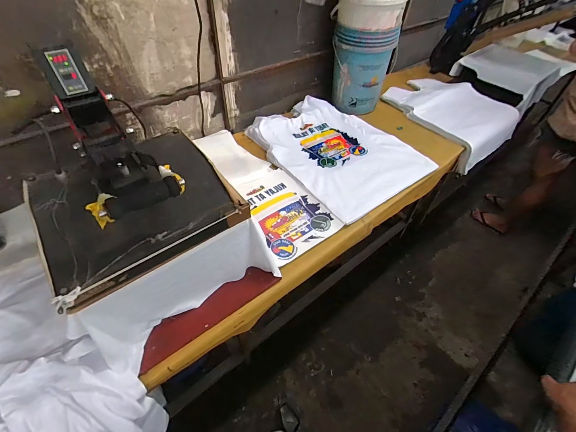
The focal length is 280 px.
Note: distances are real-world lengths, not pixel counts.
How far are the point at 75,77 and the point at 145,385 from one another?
30.17 inches

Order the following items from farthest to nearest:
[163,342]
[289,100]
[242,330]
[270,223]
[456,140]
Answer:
[289,100] > [456,140] > [270,223] > [242,330] > [163,342]

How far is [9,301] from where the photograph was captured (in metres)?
0.71

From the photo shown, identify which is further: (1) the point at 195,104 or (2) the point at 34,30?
(1) the point at 195,104

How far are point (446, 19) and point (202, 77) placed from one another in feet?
6.38

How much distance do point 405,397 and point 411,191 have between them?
0.92 metres

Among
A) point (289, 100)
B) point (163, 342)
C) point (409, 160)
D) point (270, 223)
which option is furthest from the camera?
point (289, 100)

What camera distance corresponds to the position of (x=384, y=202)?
1.06m

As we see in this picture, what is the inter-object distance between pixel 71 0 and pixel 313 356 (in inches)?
61.74

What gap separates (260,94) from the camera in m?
1.37

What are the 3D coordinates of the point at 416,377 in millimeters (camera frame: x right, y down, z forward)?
(592, 745, 1286)

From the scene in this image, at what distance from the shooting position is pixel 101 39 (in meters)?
0.84

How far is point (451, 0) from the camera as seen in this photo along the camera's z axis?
6.383ft

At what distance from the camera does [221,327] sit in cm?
73.7

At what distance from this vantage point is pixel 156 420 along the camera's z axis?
70.4 cm

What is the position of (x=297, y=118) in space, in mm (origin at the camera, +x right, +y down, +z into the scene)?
(45, -478, 1370)

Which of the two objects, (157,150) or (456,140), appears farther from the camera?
(456,140)

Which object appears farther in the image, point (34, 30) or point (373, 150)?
point (373, 150)

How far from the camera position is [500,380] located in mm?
1288

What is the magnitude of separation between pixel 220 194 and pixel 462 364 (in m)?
1.43

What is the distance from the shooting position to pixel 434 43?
200.0cm

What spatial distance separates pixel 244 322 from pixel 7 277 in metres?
0.64

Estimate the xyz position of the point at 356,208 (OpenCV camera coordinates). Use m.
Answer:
(0.244, -0.027, 0.995)
